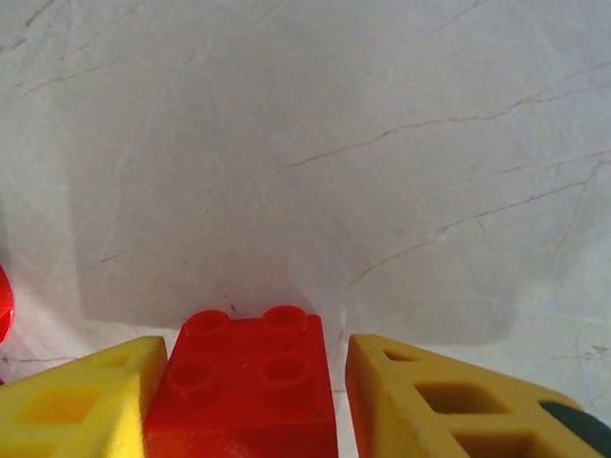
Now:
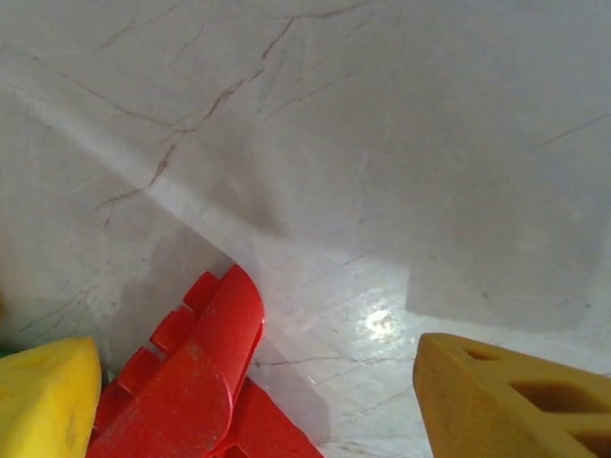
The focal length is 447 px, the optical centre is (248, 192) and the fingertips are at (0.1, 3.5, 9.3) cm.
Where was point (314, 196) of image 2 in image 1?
[72, 185]
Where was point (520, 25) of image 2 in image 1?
[278, 45]
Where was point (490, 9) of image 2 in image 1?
[252, 23]
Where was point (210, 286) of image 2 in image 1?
out of view
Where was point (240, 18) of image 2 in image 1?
out of view
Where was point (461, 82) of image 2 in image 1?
[222, 90]
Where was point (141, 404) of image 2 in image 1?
out of view
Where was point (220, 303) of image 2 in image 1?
out of view
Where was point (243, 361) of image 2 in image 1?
out of view
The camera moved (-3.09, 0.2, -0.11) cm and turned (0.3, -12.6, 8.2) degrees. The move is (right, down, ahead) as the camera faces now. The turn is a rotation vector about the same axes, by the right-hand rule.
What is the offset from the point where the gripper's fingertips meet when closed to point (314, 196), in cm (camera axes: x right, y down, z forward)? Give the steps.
Match in image 1: (72, 185)
Lens distortion: small
With the camera's turn undone = (72, 185) rotated by (-0.3, 12.6, -8.2) degrees = (179, 205)
Disparity in x = 179 - 314 = -135 px
Pixels from centre = 179 - 248 = -69 px
Depth = (focal length · move right - pixels from centre · move ahead) / disparity = (447 · (-3.09) - (-69) · (-0.11)) / (-135) = (-1381.23 - 7.59) / (-135) = -1388.82 / (-135) = 10.3 cm
Right of the camera = (x - centre x) · depth / focal length = (314 - 248) · 10.3 / 447 = 1.5 cm
Down from the camera = (y - centre y) · depth / focal length = (196 - 192) · 10.3 / 447 = 0.1 cm
Offset = (right, down, depth) - fingertips = (1.5, 0.1, 10.3) - (0.1, 3.5, 9.3) = (1.4, -3.4, 1.0) cm
Between the fingers? no
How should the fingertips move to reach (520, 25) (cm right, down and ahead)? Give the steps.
Match in image 1: (278, 45)
Lens distortion: small
With the camera's turn undone = (278, 45) rotated by (-0.3, 12.6, -8.2) degrees = (357, 32)
Disparity in x = 357 - 520 = -163 px
Pixels from centre = 357 - 248 = 109 px
Depth = (focal length · move right - pixels from centre · move ahead) / disparity = (447 · (-3.09) - 109 · (-0.11)) / (-163) = (-1381.23 - (-11.99)) / (-163) = -1369.24 / (-163) = 8.4 cm
Right of the camera = (x - centre x) · depth / focal length = (520 - 248) · 8.4 / 447 = 5.1 cm
Down from the camera = (y - centre y) · depth / focal length = (25 - 192) · 8.4 / 447 = -3.1 cm
Offset = (right, down, depth) - fingertips = (5.1, -3.1, 8.4) - (0.1, 3.5, 9.3) = (5.0, -6.6, -0.9) cm
Between the fingers? no
